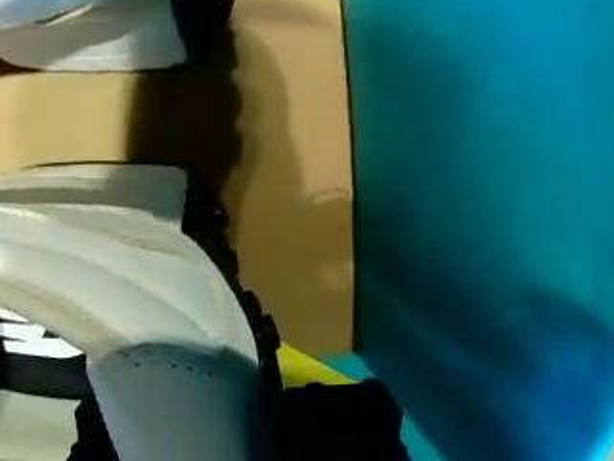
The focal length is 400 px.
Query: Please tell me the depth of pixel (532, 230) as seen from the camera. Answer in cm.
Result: Approximately 8.1 cm
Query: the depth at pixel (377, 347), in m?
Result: Approximately 0.169 m
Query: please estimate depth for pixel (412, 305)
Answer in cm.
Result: Approximately 13.9 cm
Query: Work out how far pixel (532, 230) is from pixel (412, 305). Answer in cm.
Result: Approximately 6.4 cm
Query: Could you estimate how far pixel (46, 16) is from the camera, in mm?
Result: Approximately 67 mm
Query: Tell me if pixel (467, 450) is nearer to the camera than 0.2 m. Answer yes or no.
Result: Yes
